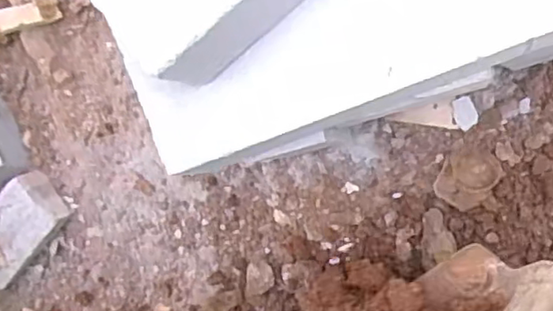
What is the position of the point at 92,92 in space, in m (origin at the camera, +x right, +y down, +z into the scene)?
(-0.295, -0.098, 1.143)

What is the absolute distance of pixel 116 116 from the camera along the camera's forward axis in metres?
1.106

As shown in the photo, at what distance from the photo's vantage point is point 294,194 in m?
0.968

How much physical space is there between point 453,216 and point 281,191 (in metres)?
0.269

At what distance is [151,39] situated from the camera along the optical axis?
1.853 ft

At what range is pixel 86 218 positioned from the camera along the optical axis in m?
1.158

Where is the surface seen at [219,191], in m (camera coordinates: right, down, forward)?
(-0.085, 0.061, 1.036)

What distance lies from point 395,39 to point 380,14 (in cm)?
2.6

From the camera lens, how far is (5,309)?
4.042 feet

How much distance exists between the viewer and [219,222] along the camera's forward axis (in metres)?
1.049

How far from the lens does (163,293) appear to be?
1102 mm

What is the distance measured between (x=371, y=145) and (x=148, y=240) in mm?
435

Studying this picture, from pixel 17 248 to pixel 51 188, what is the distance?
0.121m

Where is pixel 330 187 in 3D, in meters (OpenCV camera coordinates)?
(0.085, 0.049, 0.947)

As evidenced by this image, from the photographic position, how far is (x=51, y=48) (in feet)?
3.757

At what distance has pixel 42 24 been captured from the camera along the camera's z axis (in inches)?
44.30
